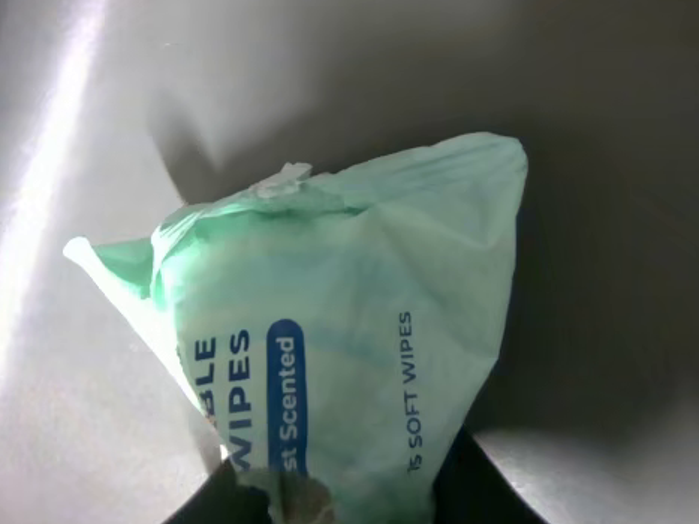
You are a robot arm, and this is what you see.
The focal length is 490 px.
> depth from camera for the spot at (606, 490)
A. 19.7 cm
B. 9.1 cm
B
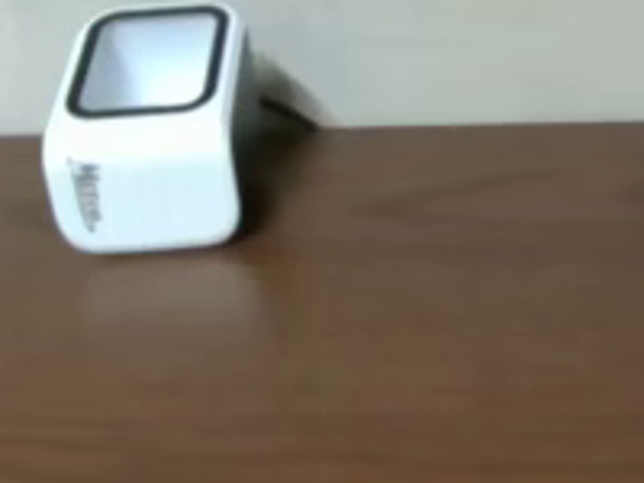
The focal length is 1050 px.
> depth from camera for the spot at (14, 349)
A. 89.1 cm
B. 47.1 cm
B
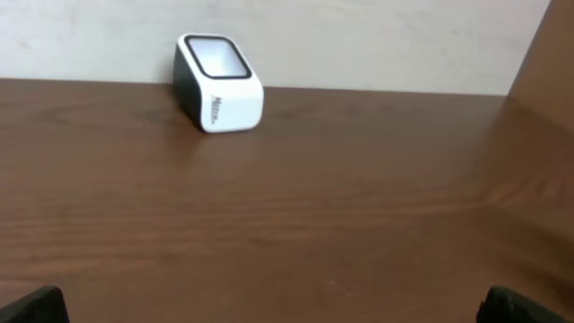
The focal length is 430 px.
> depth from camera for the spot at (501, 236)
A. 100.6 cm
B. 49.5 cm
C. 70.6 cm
B
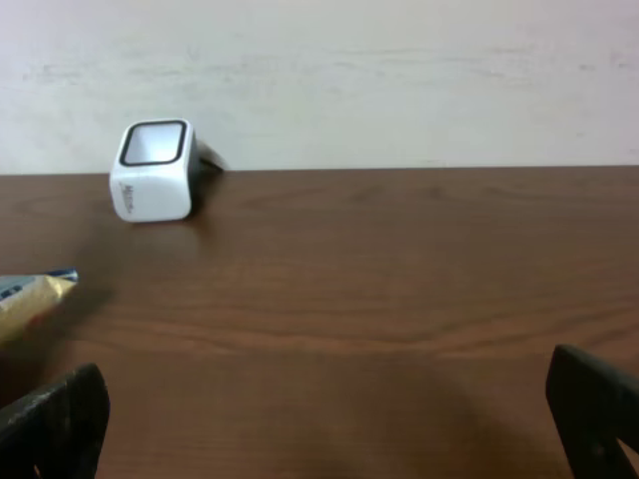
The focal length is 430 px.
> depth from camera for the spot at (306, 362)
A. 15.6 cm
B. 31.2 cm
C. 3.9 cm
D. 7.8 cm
B
